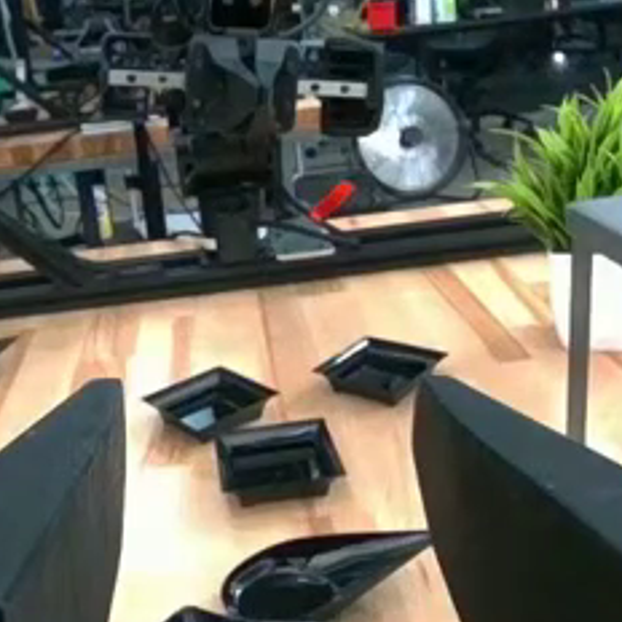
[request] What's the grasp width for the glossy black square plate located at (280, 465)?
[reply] 2.4 in, roughly.
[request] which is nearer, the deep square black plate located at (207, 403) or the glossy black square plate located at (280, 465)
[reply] The glossy black square plate is closer to the camera.
